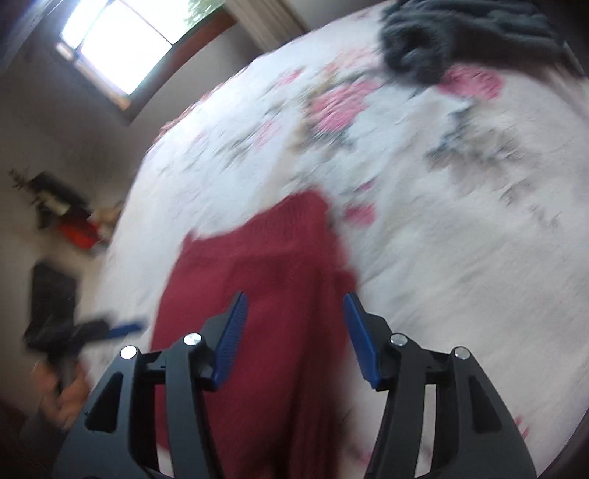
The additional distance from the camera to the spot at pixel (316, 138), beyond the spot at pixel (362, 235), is 0.109 metres.
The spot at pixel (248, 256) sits 0.210 metres from the camera.
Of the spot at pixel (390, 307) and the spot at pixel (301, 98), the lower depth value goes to the spot at pixel (390, 307).
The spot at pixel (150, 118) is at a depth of 1.567 metres.
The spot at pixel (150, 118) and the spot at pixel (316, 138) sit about 2.138 metres from each other.
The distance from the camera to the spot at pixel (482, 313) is 0.108 metres.
